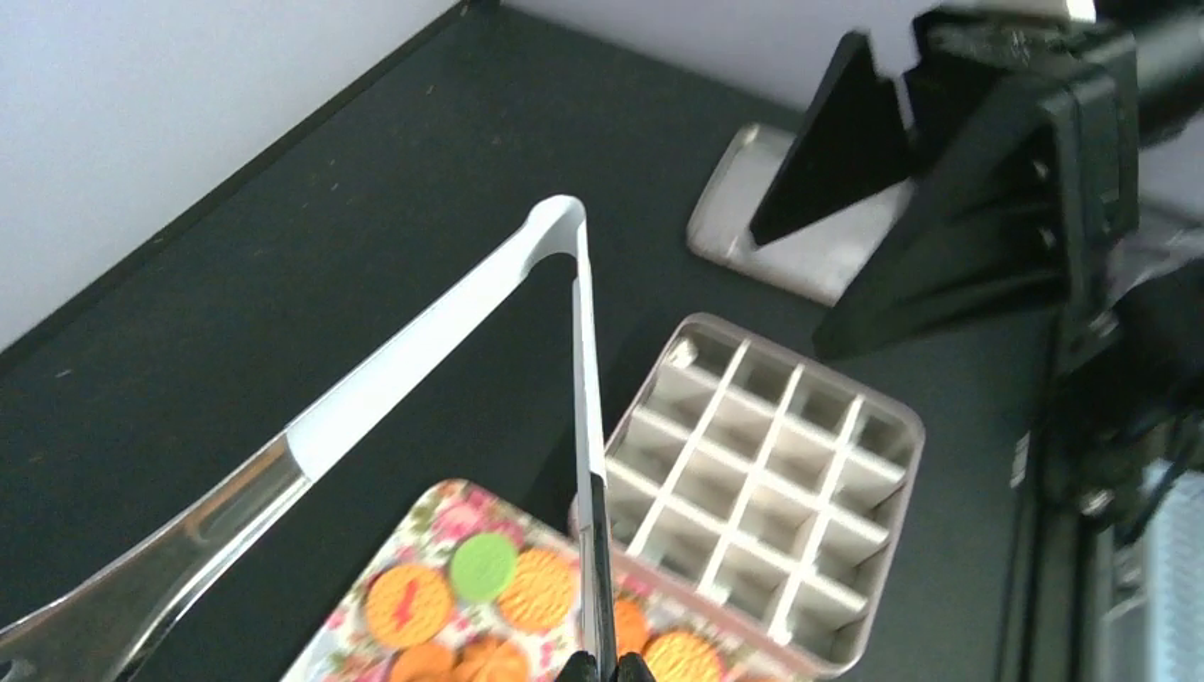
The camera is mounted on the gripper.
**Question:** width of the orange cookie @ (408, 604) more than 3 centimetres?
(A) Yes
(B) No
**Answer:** A

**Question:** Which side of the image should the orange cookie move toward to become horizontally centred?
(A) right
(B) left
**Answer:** A

